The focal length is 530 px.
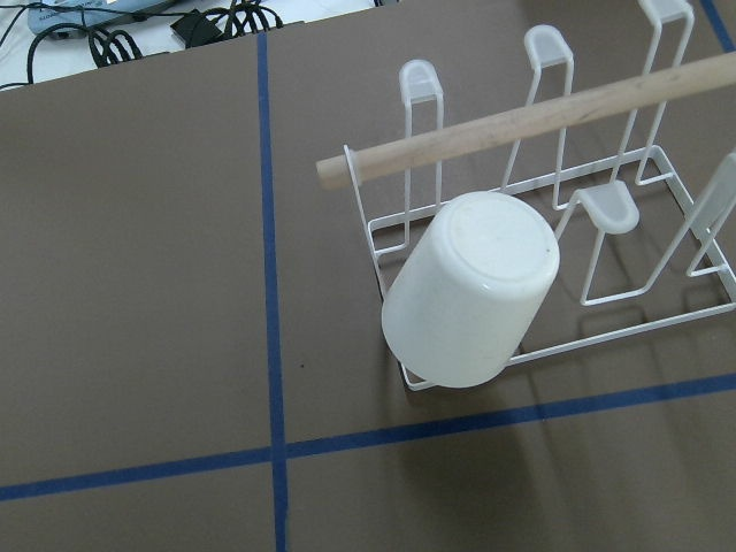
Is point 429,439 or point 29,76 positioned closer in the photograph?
point 429,439

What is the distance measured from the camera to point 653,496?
31.8cm

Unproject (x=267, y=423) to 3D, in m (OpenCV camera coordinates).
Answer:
(-0.071, 0.104, 0.369)

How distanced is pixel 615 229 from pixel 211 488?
29.8 centimetres

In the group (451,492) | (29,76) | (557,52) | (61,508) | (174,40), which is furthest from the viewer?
(174,40)

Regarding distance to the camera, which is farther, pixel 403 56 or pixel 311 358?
pixel 403 56

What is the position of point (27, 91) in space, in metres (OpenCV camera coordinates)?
(-0.351, -0.188, 0.543)

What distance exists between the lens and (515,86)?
45.6 centimetres

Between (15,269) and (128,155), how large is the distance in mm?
137

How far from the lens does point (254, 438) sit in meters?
0.367

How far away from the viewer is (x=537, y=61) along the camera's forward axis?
26.3cm

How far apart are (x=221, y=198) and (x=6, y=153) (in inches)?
9.35

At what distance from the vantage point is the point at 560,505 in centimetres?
32.3

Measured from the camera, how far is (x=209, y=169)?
0.468 m

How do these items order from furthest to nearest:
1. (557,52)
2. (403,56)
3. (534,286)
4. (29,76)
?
1. (29,76)
2. (403,56)
3. (557,52)
4. (534,286)

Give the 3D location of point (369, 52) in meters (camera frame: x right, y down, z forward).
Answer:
(0.000, -0.207, 0.496)

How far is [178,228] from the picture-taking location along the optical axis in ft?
1.467

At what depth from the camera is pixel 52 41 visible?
71.0cm

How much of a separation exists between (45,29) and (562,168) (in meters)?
0.682

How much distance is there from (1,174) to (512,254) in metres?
0.501

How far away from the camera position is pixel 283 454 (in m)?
0.359

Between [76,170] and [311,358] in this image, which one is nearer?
[311,358]

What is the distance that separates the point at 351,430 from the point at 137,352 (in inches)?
6.99
